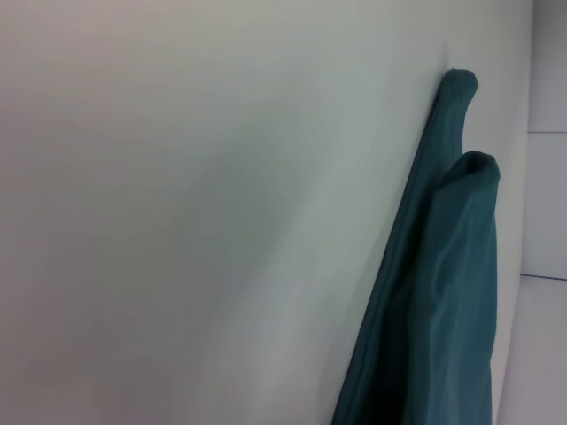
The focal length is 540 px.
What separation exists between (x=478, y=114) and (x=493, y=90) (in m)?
0.10

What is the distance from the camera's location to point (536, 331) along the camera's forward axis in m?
1.11

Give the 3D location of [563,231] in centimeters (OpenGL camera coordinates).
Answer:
(57.7, -3.1, -109.8)

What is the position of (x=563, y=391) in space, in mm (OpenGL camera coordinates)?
(524, -323, -999)

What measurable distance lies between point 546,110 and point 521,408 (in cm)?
54.1

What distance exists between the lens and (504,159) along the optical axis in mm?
685

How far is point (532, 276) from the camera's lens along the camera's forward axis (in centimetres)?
120.5

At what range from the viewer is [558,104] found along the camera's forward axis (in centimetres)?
93.9

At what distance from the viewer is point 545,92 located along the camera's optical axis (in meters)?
0.93

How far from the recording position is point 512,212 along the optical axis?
2.880 feet

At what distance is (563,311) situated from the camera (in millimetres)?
1124

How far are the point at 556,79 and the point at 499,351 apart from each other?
0.47 meters

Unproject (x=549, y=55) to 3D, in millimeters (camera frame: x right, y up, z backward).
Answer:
(446, 264, -893)

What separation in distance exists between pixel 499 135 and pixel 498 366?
0.48 m

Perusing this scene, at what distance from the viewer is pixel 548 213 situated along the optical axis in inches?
42.71

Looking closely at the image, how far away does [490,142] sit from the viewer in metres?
0.55
